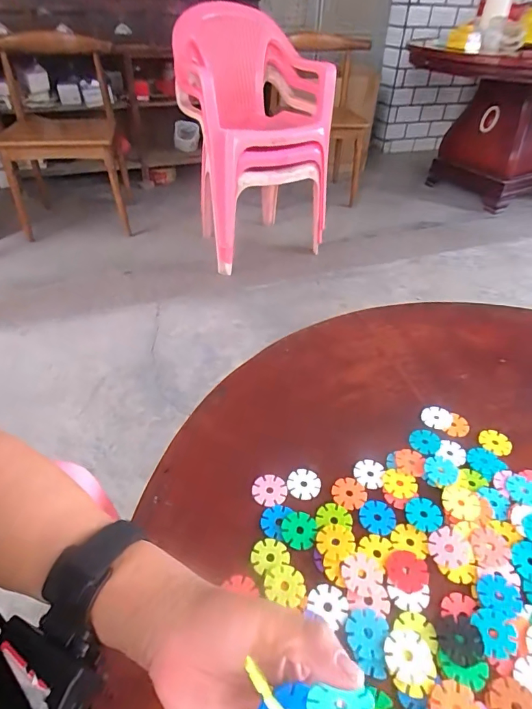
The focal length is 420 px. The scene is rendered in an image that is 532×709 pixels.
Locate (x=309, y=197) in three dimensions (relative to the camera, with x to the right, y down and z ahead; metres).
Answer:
(0.211, -0.758, 2.032)

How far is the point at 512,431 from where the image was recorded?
0.455 m

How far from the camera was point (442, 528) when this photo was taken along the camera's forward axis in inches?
14.12

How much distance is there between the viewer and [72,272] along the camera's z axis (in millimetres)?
1670

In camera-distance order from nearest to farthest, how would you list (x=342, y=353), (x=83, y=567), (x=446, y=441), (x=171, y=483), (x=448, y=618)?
(x=83, y=567) < (x=448, y=618) < (x=171, y=483) < (x=446, y=441) < (x=342, y=353)

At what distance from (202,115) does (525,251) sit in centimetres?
139.6

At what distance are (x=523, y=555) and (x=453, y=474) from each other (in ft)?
0.275

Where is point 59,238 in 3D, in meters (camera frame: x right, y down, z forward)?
(-0.880, -0.495, 1.792)

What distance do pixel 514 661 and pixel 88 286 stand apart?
1658 millimetres

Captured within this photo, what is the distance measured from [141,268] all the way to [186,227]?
30.2 centimetres

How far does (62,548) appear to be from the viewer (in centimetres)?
26.2

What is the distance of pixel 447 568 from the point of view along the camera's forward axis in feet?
1.108

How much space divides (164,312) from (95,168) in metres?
0.846

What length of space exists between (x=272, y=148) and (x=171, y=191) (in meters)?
0.862

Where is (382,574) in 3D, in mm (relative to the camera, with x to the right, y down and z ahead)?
(94, 177, 333)

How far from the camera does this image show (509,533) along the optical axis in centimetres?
35.9

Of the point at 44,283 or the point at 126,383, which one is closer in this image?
the point at 126,383

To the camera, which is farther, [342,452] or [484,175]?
[484,175]

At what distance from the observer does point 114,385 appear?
1.200 meters

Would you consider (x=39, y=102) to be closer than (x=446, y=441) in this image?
No

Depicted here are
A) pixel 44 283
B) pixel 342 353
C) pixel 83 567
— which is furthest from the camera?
pixel 44 283

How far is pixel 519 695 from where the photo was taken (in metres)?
0.273

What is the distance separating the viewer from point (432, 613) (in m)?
0.313
